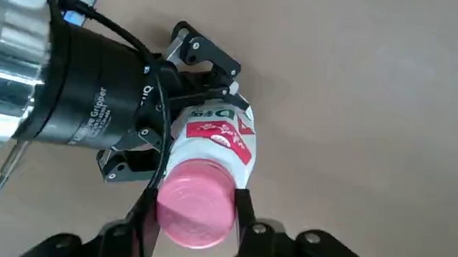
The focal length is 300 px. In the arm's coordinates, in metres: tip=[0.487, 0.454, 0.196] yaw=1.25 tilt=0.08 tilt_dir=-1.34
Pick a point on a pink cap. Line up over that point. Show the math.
Pink cap: at (194, 213)
Going straight down, the gripper lands at: (199, 201)
Error right in the image ≈ 0.000 m
Error up in the image ≈ 0.002 m
Image right, in the arm's axes = (cos(yaw), sin(yaw)) = (cos(1.25), sin(1.25)) = (0.315, 0.949)
Image up, in the arm's axes = (-sin(yaw), cos(yaw)) = (-0.949, 0.315)
Move = error right × image right + error up × image up = 0.000 × (0.315, 0.949) + 0.002 × (-0.949, 0.315) = (-0.002, 0.001) m
New position = tip + move = (0.487, 0.454) + (-0.002, 0.001) = (0.485, 0.455) m
Distance to move = √((-0.002)² + 0.001²) = 0.002 m
Already lined up (within 0.02 m)? 0.002 < 0.02, so yes
